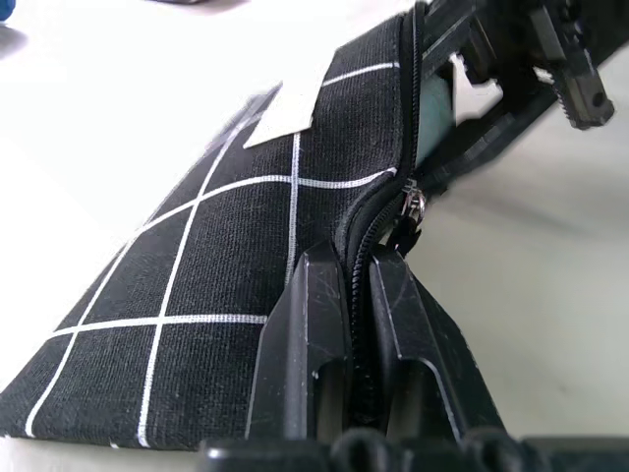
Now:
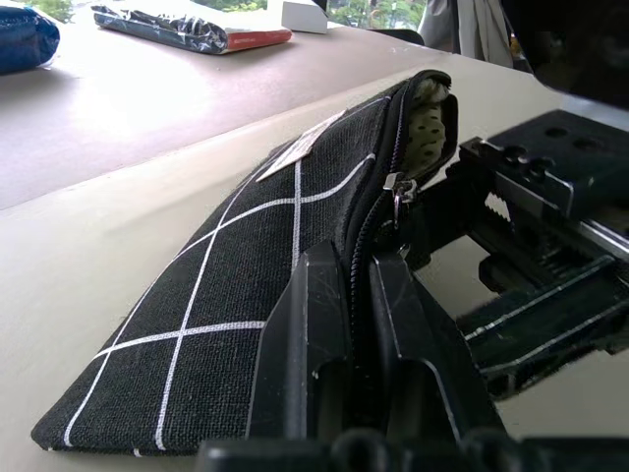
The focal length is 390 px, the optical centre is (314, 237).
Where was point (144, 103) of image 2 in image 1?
[119, 56]
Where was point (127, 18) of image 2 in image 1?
out of view
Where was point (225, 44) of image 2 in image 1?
out of view
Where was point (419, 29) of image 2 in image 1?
out of view
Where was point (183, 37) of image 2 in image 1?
out of view
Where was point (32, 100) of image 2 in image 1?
out of view
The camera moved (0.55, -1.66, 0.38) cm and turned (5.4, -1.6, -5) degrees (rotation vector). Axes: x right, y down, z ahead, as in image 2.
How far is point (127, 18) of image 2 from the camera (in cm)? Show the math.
Same point in image 1: out of view, so can't triangulate
Depth ≈ 47.0 cm
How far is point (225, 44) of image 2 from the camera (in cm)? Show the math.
Same point in image 1: out of view, so can't triangulate
Depth ≈ 43.8 cm
